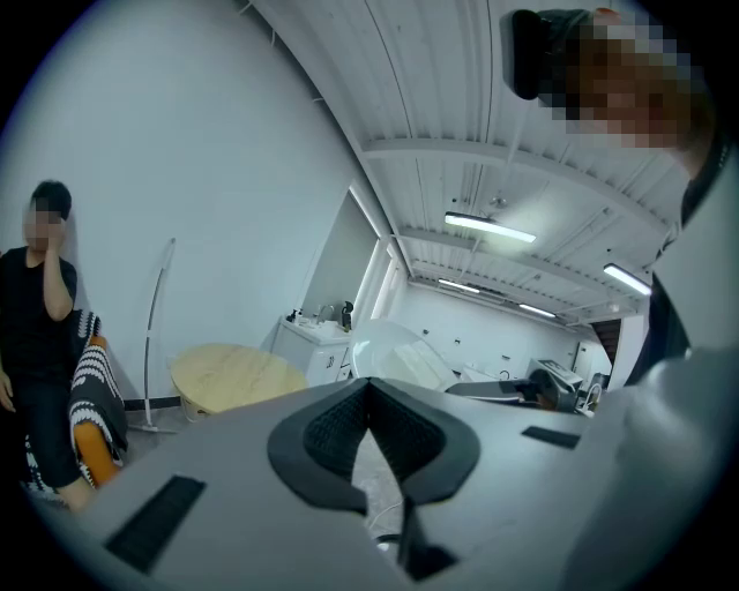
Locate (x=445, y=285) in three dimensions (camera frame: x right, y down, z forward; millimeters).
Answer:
(2219, -269, 4874)

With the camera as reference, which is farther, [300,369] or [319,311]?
[319,311]

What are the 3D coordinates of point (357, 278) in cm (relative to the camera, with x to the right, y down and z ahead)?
(-20.8, -27.8, 298.0)

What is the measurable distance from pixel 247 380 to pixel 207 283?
746 millimetres

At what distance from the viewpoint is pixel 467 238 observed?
2813mm

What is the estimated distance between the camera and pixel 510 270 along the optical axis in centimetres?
316.0

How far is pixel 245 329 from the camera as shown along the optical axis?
1204 millimetres

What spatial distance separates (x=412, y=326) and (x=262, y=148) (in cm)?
515.8

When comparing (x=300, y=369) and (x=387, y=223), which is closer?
(x=300, y=369)

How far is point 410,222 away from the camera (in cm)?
303.1

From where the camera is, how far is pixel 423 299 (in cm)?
520.5

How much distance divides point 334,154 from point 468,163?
1.40 metres

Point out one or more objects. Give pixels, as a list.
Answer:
- ribbed white ceiling [462, 94]

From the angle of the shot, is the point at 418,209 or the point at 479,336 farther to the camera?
the point at 479,336

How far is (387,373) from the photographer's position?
168mm

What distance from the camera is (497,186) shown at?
1531 mm

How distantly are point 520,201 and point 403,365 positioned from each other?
8.257ft

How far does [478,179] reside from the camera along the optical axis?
157.3cm
